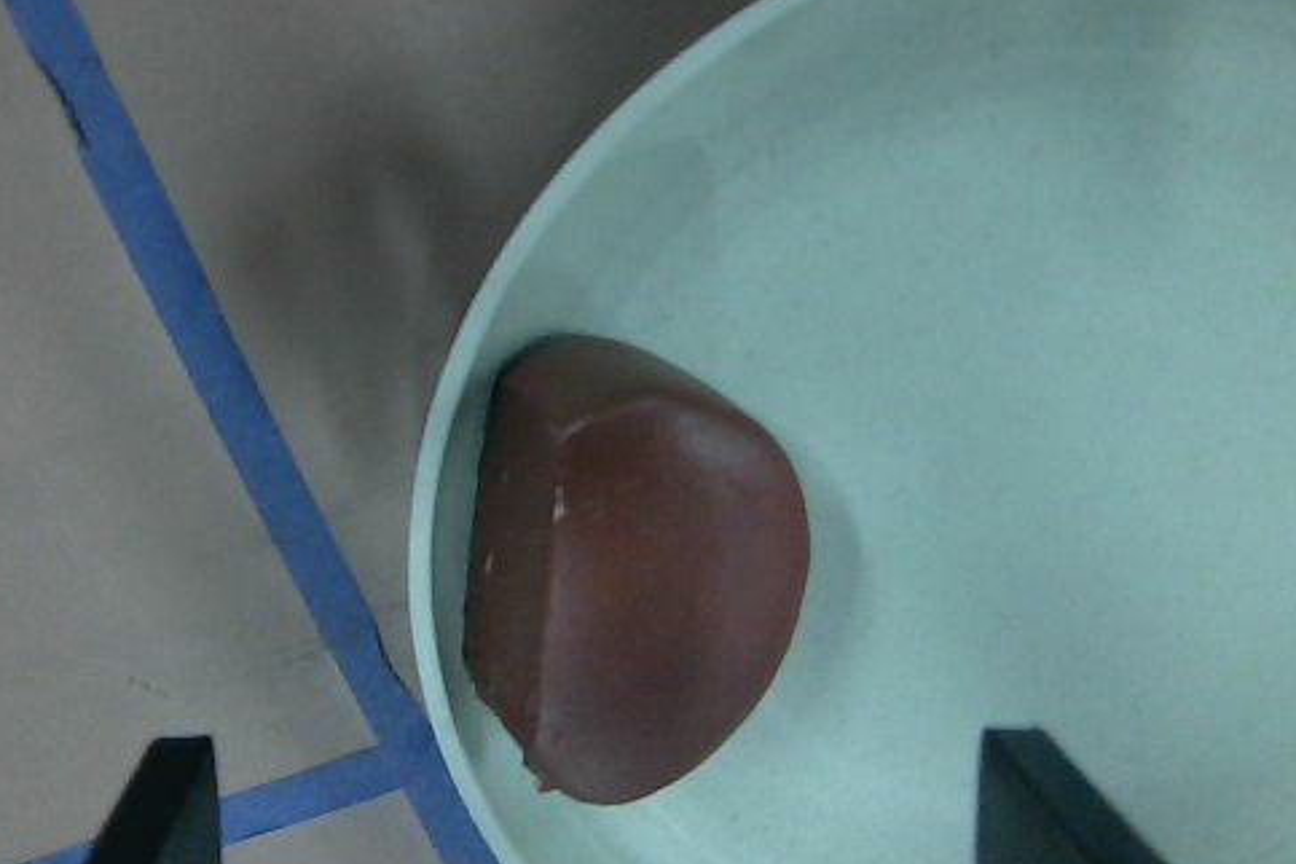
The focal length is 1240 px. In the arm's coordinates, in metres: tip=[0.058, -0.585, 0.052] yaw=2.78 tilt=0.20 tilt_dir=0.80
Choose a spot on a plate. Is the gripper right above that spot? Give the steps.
Plate: pixel (983, 210)
Where the gripper would land: (589, 733)
Gap right in the image ≈ 0.057 m
Gap up in the image ≈ 0.063 m
Image right, in the arm's axes = (cos(yaw), sin(yaw)) = (cos(2.78), sin(2.78)) = (-0.935, 0.354)
Image up, in the arm's axes = (-sin(yaw), cos(yaw)) = (-0.354, -0.935)
Move = gap right × image right + gap up × image up = 0.057 × (-0.935, 0.354) + 0.063 × (-0.354, -0.935) = (-0.076, -0.039) m
New position = tip + move = (0.058, -0.585) + (-0.076, -0.039) = (-0.018, -0.624) m
Distance to move = √((-0.076)² + (-0.039)²) = 0.085 m
Lined up (within 0.02 m)? 0.085 ≥ 0.02, so no
